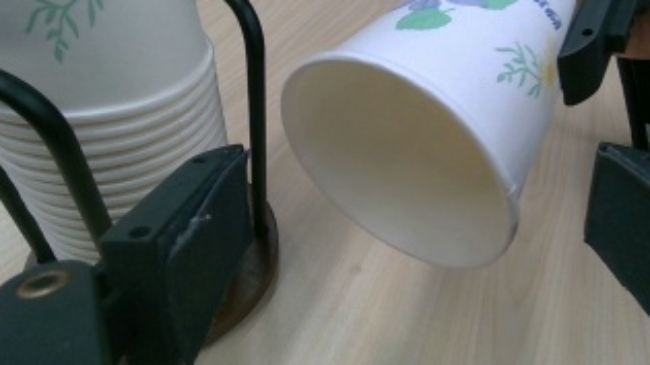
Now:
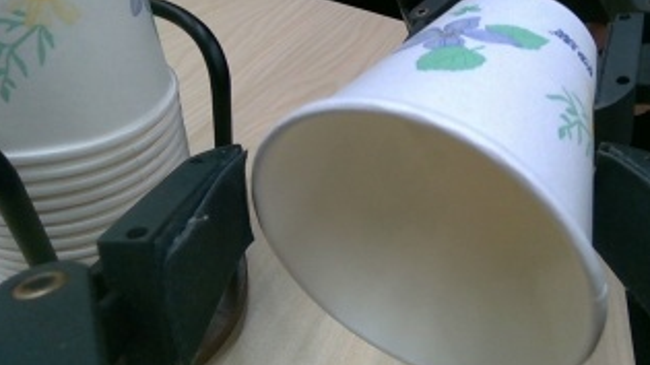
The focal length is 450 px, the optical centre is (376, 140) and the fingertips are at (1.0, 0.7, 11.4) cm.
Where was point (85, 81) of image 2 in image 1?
[131, 43]
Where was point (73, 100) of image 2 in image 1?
[120, 61]
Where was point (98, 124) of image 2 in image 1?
[142, 86]
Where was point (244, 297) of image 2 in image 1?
[275, 261]
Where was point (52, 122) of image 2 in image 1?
[102, 83]
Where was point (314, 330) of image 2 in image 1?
[343, 292]
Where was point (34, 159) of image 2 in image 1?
[86, 119]
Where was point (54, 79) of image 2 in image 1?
[103, 40]
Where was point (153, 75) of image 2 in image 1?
[191, 40]
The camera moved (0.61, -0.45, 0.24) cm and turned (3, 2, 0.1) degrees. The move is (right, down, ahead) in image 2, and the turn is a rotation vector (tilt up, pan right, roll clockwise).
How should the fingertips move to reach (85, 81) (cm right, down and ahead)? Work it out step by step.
Match in image 1: (131, 43)
Lens distortion: small
Without the rotation = (131, 43) rotated by (-3, -2, -0.1) degrees = (113, 66)
Disparity in x = 113 − 85 = 28 px
Pixels from centre = 113 − 376 = -263 px
Depth = (focal length × move right − pixels from centre × move ahead) / disparity = (450 × 0.61 − (-263) × 0.24) / 28 = (274.5 − (-63.12)) / 28 = 337.62 / 28 = 12.1 cm
Right of the camera = (x − centre x) × depth / focal length = (85 − 376) × 12.1 / 450 = -7.8 cm
Down from the camera = (y − centre y) × depth / focal length = (81 − 140) × 12.1 / 450 = -1.6 cm
Offset = (right, down, depth) − fingertips = (-7.8, -1.6, 12.1) − (1.0, 0.7, 11.4) = (-8.8, -2.3, 0.7) cm
Would the fingertips close on that exact spot? no
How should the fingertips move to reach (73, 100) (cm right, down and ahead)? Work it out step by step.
Match in image 1: (120, 61)
Lens distortion: small
Without the rotation = (120, 61) rotated by (-3, -2, -0.1) degrees = (101, 84)
Disparity in x = 101 − 73 = 28 px
Pixels from centre = 101 − 376 = -275 px
Depth = (focal length × move right − pixels from centre × move ahead) / disparity = (450 × 0.61 − (-275) × 0.24) / 28 = (274.5 − (-66)) / 28 = 340.5 / 28 = 12.2 cm
Right of the camera = (x − centre x) × depth / focal length = (73 − 376) × 12.2 / 450 = -8.2 cm
Down from the camera = (y − centre y) × depth / focal length = (100 − 140) × 12.2 / 450 = -1.1 cm
Offset = (right, down, depth) − fingertips = (-8.2, -1.1, 12.2) − (1.0, 0.7, 11.4) = (-9.2, -1.8, 0.8) cm
Would the fingertips close on that exact spot? no
